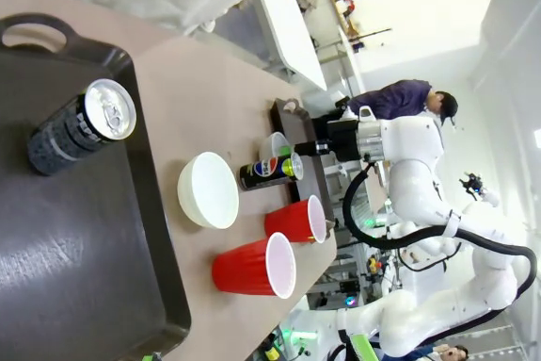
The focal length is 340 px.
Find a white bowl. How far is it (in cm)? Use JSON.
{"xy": [207, 188], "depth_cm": 47.3}
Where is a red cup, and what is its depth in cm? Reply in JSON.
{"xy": [260, 268], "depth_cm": 45.6}
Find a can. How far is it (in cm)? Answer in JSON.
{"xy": [282, 169], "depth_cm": 59.2}
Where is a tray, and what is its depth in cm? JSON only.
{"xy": [61, 286], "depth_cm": 29.9}
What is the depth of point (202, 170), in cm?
46.6
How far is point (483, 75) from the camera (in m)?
3.20
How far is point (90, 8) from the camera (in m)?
0.37
